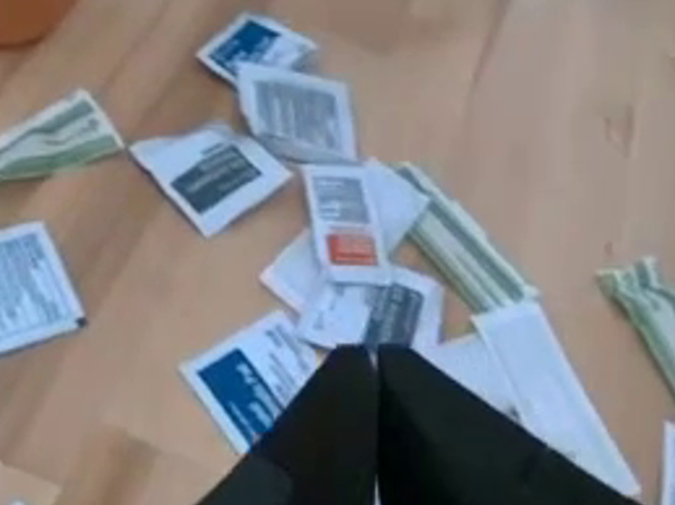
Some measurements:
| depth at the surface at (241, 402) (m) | 0.31 |
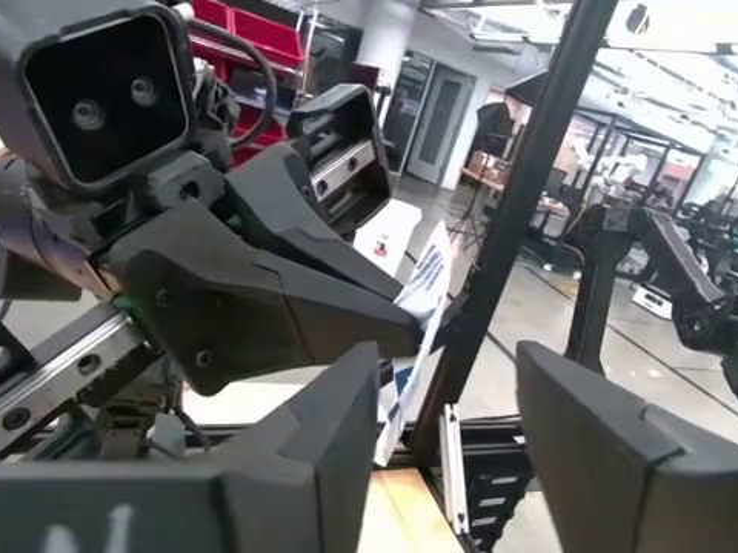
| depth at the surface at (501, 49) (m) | 5.24 |
